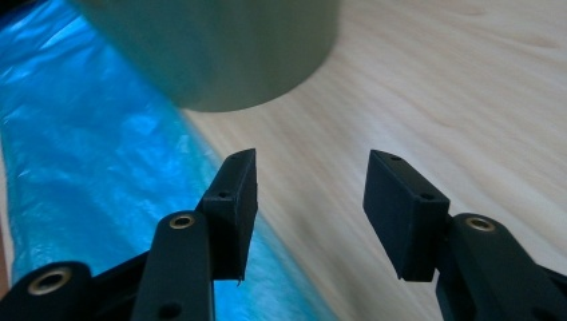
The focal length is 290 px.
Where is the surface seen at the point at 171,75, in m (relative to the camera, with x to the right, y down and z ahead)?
(-0.065, -0.050, 0.169)

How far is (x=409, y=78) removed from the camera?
7.52 inches

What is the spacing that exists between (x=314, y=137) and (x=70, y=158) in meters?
0.171

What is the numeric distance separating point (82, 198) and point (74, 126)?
6.7cm

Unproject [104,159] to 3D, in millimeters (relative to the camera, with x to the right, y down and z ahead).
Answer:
(-121, -1, 196)

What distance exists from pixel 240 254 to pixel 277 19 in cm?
12.2

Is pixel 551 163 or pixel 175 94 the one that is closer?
pixel 551 163

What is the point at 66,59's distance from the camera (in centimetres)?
25.9

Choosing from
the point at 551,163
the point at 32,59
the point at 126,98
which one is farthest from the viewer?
the point at 32,59

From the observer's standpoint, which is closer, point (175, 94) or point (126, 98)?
point (175, 94)

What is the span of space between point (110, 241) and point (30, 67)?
0.208m

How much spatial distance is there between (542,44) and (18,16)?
0.472m

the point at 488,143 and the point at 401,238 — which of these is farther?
the point at 488,143

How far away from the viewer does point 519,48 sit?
0.188 metres

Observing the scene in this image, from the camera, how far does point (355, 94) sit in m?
0.192

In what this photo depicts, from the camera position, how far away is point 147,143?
19.7 centimetres

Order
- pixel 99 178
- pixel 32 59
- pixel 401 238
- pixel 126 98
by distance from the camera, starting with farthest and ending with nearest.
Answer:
pixel 32 59 → pixel 126 98 → pixel 99 178 → pixel 401 238

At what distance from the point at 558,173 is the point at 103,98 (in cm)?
29.7

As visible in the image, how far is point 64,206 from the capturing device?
18.3cm

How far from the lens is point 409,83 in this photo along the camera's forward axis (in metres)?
0.189

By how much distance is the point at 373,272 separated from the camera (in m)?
0.139

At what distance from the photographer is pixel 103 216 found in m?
0.175

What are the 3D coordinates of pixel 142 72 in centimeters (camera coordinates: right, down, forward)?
(-9.0, -5.7, 18.5)
